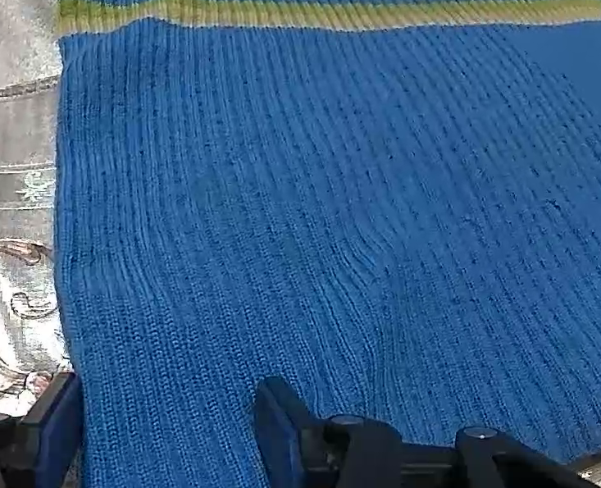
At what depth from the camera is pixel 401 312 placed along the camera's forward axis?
6.94 inches

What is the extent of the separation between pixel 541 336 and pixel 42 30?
9.11 inches

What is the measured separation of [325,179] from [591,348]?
10.4cm

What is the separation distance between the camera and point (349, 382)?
0.16m

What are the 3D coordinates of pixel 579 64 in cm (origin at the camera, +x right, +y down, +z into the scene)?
(14.1, -8.6, 27.1)

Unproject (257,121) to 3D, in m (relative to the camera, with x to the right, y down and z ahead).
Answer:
(-0.015, -0.043, 0.212)

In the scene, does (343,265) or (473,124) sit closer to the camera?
(343,265)

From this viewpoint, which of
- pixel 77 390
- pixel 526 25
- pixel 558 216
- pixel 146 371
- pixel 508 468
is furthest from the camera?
pixel 526 25

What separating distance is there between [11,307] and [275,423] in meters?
0.09

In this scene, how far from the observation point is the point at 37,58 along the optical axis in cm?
23.0

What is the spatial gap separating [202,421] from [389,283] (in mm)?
68

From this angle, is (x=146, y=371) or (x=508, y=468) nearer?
(x=508, y=468)

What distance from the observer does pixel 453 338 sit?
0.18 m

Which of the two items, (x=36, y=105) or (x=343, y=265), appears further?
(x=36, y=105)

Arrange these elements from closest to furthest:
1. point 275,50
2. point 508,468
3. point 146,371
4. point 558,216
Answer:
point 508,468 < point 146,371 < point 558,216 < point 275,50

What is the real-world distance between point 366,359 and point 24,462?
9.8cm

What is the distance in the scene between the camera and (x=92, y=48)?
0.22m

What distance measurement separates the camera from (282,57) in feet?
0.78

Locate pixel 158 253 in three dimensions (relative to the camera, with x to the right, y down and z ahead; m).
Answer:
(-0.042, 0.003, 0.178)

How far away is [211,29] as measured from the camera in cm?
24.0

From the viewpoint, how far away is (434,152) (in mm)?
221

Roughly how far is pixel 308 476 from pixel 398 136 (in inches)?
6.06

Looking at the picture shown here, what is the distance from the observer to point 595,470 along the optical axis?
15.7cm
